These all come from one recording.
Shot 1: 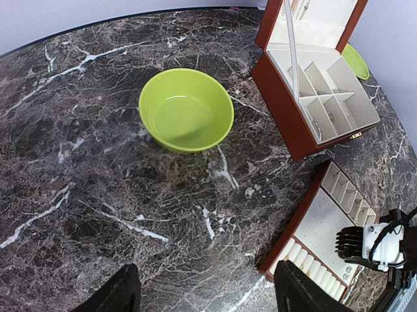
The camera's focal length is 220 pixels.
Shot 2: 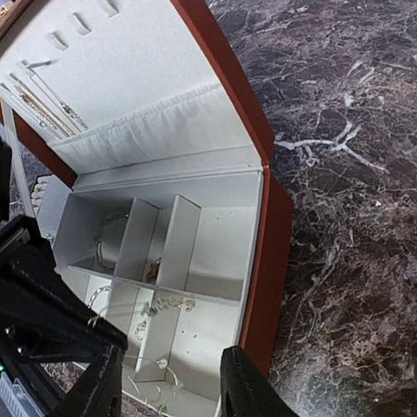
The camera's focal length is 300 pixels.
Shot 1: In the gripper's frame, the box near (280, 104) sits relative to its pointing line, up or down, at 1.2 in up.
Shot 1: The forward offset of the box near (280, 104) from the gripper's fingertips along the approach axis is 10.4 in.
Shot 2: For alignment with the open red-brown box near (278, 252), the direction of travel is right.
